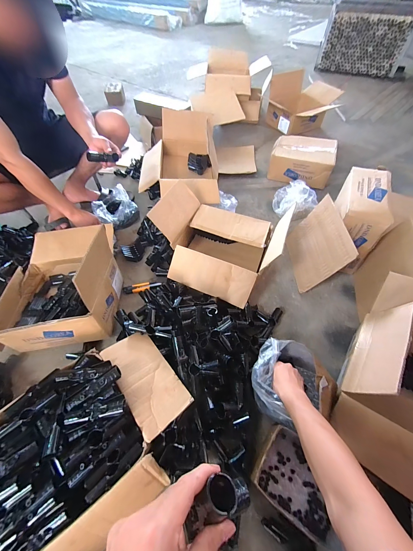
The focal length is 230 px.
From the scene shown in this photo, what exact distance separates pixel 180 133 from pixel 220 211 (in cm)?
58.2

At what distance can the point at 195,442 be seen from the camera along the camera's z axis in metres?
0.570

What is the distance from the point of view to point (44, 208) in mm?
1118

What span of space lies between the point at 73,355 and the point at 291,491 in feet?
2.337

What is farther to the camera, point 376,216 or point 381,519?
point 376,216

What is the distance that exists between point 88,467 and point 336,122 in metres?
2.503

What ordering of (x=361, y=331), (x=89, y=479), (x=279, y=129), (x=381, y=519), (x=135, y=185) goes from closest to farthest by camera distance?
(x=381, y=519) < (x=89, y=479) < (x=361, y=331) < (x=135, y=185) < (x=279, y=129)

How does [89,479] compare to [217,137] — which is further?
[217,137]

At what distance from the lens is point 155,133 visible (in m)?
1.452

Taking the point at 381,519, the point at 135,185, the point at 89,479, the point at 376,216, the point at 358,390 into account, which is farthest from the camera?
the point at 135,185

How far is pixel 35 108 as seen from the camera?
891 millimetres

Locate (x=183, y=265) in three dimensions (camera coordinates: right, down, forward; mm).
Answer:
(-82, -36, 806)

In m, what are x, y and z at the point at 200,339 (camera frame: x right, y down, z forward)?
(-0.019, 0.192, 0.679)

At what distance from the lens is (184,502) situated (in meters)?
0.193

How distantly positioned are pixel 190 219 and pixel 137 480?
2.672ft

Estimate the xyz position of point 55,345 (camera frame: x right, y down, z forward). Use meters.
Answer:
(-0.492, 0.228, 0.735)

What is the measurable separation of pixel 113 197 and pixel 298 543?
135.9cm

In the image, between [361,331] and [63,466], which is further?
[361,331]

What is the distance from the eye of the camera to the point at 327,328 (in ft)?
2.669

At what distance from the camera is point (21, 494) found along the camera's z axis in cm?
43.2

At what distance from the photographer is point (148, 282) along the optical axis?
0.909 meters

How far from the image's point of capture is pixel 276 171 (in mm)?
1290

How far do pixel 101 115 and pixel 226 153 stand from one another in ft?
2.447
